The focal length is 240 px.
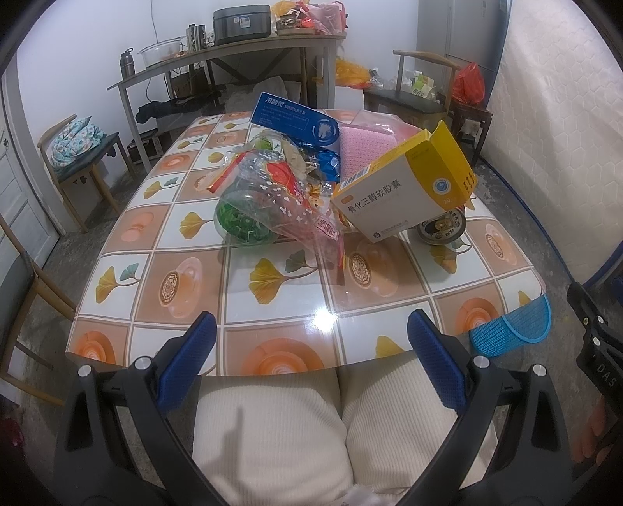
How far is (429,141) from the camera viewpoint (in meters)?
0.16

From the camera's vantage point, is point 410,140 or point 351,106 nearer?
point 410,140

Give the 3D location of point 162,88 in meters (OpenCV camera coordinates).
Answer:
(-1.106, -1.181, 1.215)

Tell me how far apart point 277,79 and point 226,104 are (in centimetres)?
40.5

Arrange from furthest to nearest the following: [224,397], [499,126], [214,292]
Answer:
[499,126] → [214,292] → [224,397]

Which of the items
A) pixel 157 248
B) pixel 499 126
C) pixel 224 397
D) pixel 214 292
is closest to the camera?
pixel 224 397

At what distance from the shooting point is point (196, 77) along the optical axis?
1438 millimetres

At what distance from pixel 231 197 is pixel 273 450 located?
21.8cm

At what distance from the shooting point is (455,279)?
228 millimetres

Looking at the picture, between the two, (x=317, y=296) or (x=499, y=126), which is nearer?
(x=317, y=296)

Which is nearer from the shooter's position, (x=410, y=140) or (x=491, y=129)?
(x=410, y=140)

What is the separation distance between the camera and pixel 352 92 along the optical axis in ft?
5.21

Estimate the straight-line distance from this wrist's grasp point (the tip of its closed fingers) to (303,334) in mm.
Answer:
77

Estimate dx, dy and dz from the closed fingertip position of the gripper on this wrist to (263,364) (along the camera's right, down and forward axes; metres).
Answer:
(-0.040, 0.061, 0.048)

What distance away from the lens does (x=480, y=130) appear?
116.5 cm

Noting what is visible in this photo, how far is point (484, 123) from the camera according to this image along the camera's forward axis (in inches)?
43.74

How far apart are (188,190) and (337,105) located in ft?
5.67

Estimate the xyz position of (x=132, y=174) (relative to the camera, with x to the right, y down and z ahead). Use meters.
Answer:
(-1.271, -0.517, 1.279)

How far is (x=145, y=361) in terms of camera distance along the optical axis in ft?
0.20

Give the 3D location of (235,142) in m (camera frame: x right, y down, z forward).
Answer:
(-0.165, -0.226, 0.460)

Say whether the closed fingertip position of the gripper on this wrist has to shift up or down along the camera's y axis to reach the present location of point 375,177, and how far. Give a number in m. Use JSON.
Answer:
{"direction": "up", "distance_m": 0.098}

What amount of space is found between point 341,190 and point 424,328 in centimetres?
17.0

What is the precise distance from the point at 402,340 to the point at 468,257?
14.2 centimetres

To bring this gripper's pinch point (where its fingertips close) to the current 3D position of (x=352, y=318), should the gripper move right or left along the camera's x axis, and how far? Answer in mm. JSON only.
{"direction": "right", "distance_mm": 36}

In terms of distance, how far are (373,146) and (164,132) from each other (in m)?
1.36

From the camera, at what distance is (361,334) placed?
19.6cm

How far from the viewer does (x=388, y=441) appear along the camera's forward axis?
156mm
